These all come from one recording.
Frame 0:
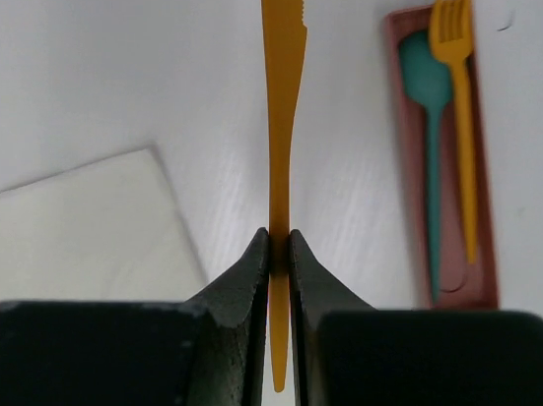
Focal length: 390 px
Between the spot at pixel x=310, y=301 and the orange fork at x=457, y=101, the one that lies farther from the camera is the orange fork at x=457, y=101.
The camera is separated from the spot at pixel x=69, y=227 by ten inches.
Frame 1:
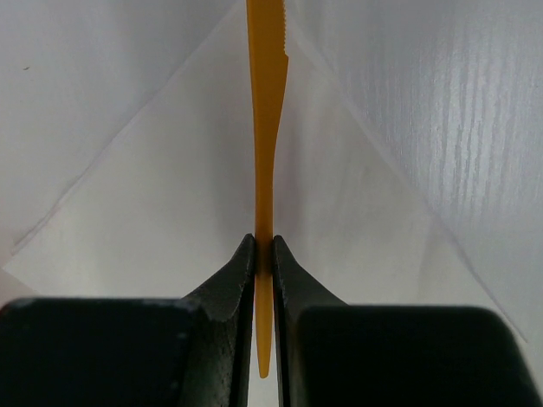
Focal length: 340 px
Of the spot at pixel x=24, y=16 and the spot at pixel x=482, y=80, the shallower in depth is the spot at pixel x=482, y=80.
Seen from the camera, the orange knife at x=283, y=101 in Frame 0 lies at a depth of five inches.
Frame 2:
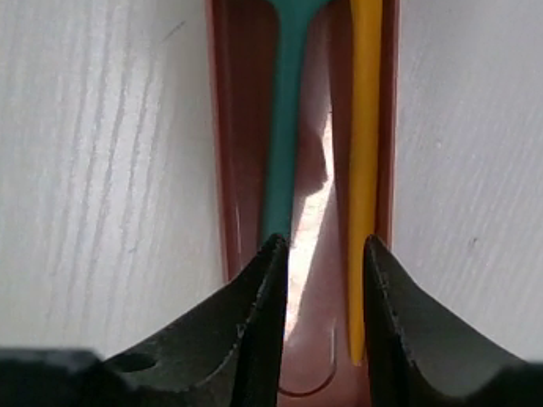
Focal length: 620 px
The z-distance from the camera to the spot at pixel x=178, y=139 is seven inches.
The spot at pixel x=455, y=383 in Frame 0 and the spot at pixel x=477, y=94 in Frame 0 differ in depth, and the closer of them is the spot at pixel x=455, y=383 in Frame 0.
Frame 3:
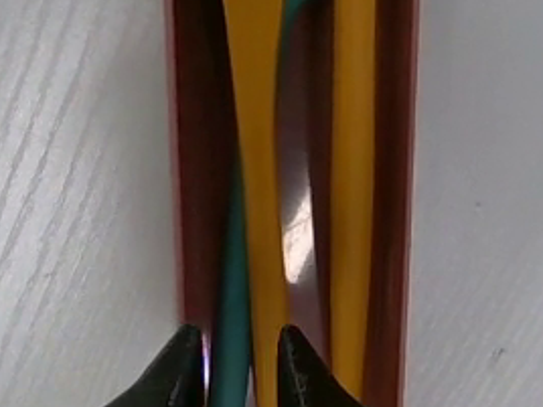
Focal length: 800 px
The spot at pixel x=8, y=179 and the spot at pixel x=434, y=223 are four inches apart.
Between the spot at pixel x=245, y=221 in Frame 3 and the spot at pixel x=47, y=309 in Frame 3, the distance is two inches.
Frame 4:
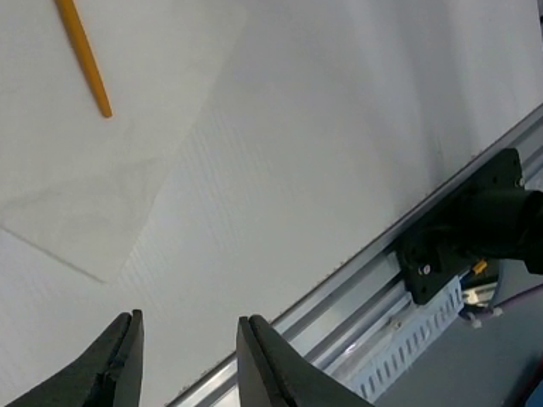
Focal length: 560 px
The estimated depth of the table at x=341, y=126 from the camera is eighteen inches.
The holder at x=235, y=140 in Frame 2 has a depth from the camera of seven inches.
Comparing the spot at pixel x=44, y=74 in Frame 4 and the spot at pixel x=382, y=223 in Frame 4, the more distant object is the spot at pixel x=382, y=223 in Frame 4.
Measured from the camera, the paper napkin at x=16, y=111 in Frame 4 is eleven inches away.
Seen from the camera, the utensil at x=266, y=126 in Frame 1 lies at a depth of five inches.
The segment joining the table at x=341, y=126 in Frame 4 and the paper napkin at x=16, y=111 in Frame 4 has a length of ten inches.
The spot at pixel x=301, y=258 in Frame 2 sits seven inches from the camera.
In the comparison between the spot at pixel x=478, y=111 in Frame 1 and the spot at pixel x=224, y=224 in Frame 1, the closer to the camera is the spot at pixel x=478, y=111 in Frame 1.
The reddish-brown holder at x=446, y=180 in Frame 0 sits nine inches from the camera.
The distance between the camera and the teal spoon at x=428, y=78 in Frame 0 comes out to eight inches.
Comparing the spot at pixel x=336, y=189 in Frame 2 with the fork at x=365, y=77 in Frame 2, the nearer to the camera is the fork at x=365, y=77 in Frame 2.
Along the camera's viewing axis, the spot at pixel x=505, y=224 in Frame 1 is five inches out.
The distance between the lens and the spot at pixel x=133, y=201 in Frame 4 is thirteen inches.
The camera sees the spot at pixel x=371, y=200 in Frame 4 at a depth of nineteen inches.
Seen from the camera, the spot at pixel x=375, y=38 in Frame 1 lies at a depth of five inches.
